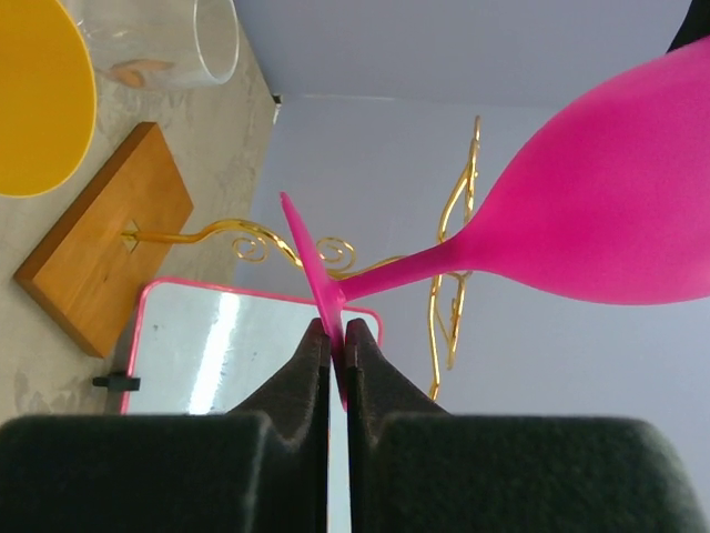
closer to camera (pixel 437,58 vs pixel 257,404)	pixel 257,404
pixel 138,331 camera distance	18.6 in
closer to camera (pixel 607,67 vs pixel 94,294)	pixel 94,294
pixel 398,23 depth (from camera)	27.9 in
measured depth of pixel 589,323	26.7 in
